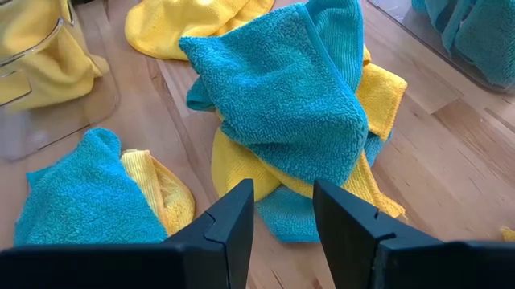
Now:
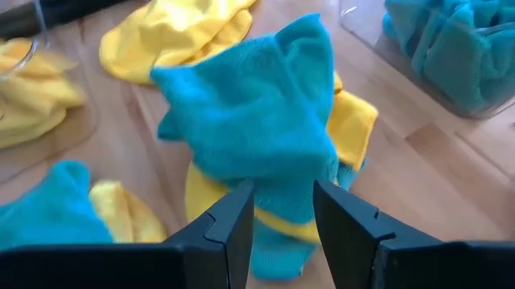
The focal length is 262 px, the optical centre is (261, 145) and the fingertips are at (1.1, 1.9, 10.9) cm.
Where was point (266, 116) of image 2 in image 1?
[296, 83]
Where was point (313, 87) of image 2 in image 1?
[342, 56]
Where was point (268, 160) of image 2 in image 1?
[297, 126]
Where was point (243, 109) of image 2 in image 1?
[272, 76]
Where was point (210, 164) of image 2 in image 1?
[238, 129]
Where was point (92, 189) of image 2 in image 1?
[123, 155]
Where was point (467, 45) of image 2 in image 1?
[505, 13]
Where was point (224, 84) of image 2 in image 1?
[252, 52]
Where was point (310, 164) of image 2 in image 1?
[340, 129]
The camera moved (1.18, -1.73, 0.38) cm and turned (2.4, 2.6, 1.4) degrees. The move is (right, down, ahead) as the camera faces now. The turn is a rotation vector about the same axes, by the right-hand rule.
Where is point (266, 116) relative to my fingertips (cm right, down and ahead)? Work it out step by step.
Same point in image 1: (296, 83)
Lens distortion: small
Corrected for the turn = (296, 83) rotated by (-2.4, -2.6, -1.4) degrees = (282, 94)
Parallax in y = 94 − 116 = -22 px
Pixels from centre = 94 − 145 = -51 px
Depth = (focal length × move down − pixels from centre × move ahead) / parallax = (262 × (-1.73) − (-51) × 0.38) / (-22) = (-453.26 − (-19.38)) / (-22) = -433.88 / (-22) = 19.7 cm
Right of the camera = (x − centre x) × depth / focal length = (266 − 261) × 19.7 / 262 = 0.4 cm
Down from the camera = (y − centre y) × depth / focal length = (116 − 145) × 19.7 / 262 = -2.2 cm
From the fingertips = (right, down, depth) − fingertips = (0.4, -2.2, 19.7) − (1.1, 1.9, 10.9) = (-0.7, -4.1, 8.8) cm
Between the fingers? no
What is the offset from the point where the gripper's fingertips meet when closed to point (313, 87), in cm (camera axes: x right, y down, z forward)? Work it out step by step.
Same point in image 1: (342, 56)
Lens distortion: small
Corrected for the turn = (342, 56) rotated by (-2.4, -2.6, -1.4) degrees = (326, 67)
Parallax in y = 67 − 87 = -20 px
Pixels from centre = 67 − 145 = -78 px
Depth = (focal length × move down − pixels from centre × move ahead) / parallax = (262 × (-1.73) − (-78) × 0.38) / (-20) = (-453.26 − (-29.64)) / (-20) = -423.62 / (-20) = 21.2 cm
Right of the camera = (x − centre x) × depth / focal length = (313 − 261) × 21.2 / 262 = 4.2 cm
Down from the camera = (y − centre y) × depth / focal length = (87 − 145) × 21.2 / 262 = -4.7 cm
From the fingertips = (right, down, depth) − fingertips = (4.2, -4.7, 21.2) − (1.1, 1.9, 10.9) = (3.1, -6.6, 10.3) cm
Between the fingers? no
